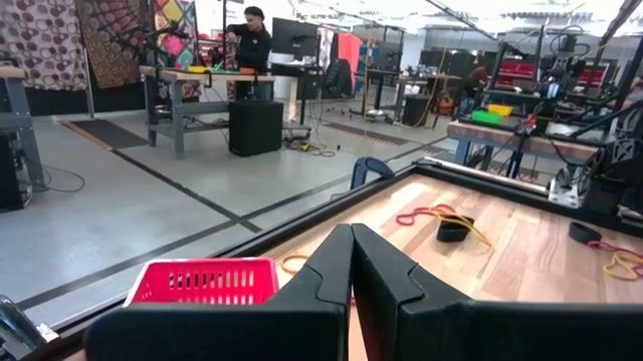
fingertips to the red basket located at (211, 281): 22 centimetres
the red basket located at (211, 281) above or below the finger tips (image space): below
